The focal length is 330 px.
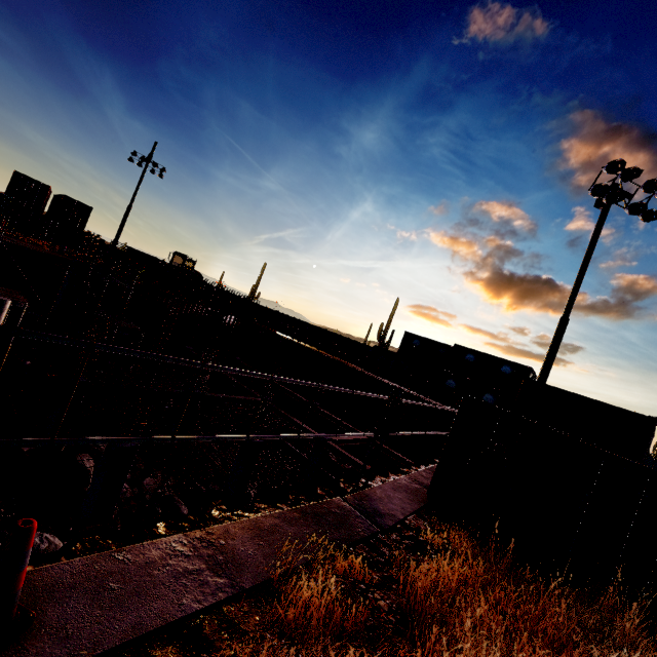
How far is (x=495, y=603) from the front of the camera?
2.96 m

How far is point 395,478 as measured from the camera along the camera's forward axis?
5.27 metres

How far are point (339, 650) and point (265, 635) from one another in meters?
0.50

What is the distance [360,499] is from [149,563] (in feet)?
8.53

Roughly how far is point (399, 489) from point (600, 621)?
7.81 ft

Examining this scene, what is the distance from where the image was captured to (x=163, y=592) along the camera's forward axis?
1.91m

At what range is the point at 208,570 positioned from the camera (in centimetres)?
218

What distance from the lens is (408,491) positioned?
16.2ft

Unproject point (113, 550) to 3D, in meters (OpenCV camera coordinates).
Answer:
(-1.34, 1.39, 2.05)

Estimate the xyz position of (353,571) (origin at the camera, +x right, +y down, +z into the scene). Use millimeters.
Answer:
(213, 2060, 2787)

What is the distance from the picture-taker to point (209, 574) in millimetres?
2150

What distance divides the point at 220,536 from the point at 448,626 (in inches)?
69.1

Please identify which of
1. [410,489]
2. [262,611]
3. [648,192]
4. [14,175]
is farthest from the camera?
[14,175]

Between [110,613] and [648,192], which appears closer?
[110,613]

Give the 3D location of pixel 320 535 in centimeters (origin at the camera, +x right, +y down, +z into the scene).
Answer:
(-7, 191, 303)

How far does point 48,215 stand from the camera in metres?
33.6

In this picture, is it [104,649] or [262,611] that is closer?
[104,649]

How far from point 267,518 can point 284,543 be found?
309mm

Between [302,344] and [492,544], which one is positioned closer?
[492,544]

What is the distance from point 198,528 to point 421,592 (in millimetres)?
1890

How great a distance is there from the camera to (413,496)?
482 cm

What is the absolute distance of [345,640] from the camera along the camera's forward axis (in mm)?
2068

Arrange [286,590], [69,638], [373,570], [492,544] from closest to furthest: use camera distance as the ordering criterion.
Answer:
[69,638] → [286,590] → [373,570] → [492,544]
